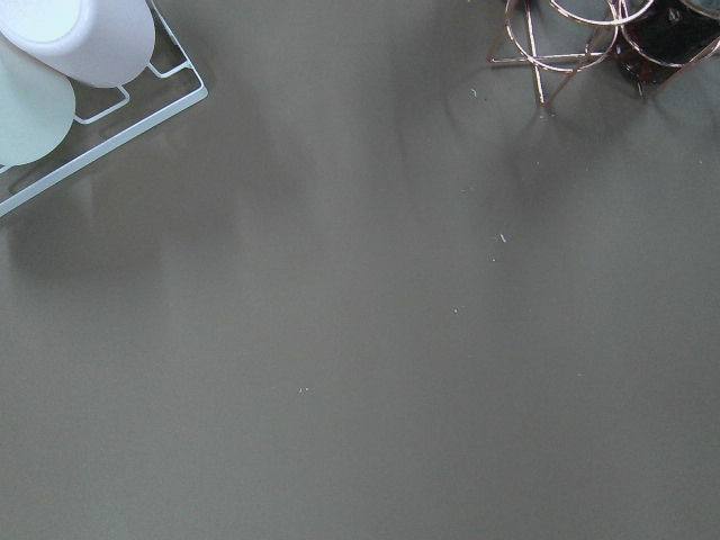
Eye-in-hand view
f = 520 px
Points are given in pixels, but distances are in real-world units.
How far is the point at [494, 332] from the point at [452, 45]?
9.8 in

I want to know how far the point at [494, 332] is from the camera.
16.5 in

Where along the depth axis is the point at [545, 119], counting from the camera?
17.6 in

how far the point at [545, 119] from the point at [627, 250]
5.1 in

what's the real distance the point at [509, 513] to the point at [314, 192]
11.6 in

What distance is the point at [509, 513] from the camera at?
15.8 in

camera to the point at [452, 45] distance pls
17.9 in

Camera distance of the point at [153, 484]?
15.6 in

